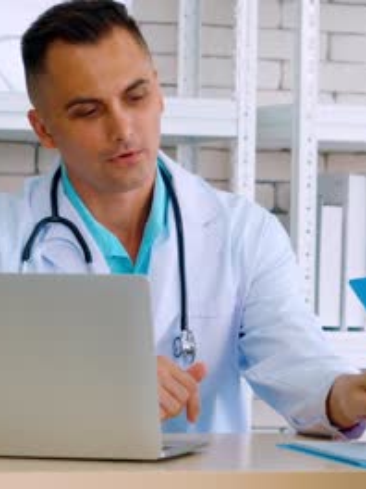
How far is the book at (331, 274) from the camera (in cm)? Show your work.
Edge pixels: (331, 205), (328, 328)
Actual size ~ 26.2 cm
Apparent size = sqrt((331 - 328)**2 + (328 - 205)**2) = 123 px
Focal length ~ 1510 px
Distance from the camera = focal length * actual size / apparent size = 1510 * 26.2 / 123 = 321.6 cm
